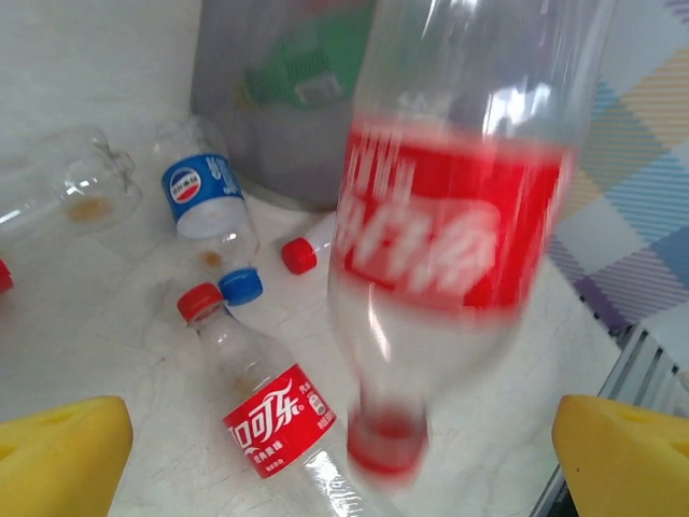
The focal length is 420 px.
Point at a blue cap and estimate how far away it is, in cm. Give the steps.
Pixel: (240, 285)
Opposite edges: (221, 294), (259, 279)
Size in pixels = sqrt((259 - 221)**2 + (294 - 279)**2) = 41 px
Physical size ~ 2.9 cm
Distance = focal length * physical size / size in pixels = 420 * 2.9 / 41 = 29.7 cm
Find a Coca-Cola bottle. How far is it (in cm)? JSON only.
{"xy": [475, 94], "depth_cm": 10.2}
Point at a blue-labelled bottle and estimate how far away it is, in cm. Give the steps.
Pixel: (216, 232)
Opposite edges: (176, 223), (244, 200)
Size in pixels = sqrt((244 - 176)**2 + (223 - 200)**2) = 72 px
Physical size ~ 5.3 cm
Distance = focal length * physical size / size in pixels = 420 * 5.3 / 72 = 30.9 cm
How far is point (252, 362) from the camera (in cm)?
32.1
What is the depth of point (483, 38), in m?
0.10
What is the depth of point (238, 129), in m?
0.35
